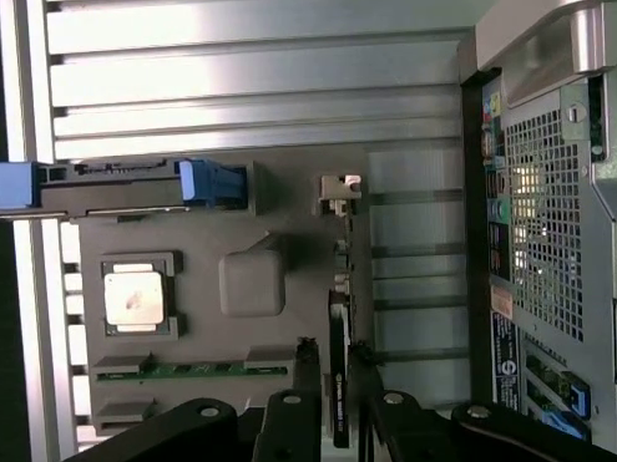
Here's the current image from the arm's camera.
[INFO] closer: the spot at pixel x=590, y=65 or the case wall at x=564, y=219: The spot at pixel x=590, y=65
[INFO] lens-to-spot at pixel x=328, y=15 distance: 357 mm
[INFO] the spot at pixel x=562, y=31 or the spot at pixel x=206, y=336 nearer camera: The spot at pixel x=562, y=31
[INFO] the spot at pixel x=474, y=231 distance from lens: 350 mm
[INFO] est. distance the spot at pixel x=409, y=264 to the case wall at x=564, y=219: 143 mm
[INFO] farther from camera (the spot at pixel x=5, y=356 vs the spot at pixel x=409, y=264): The spot at pixel x=5, y=356
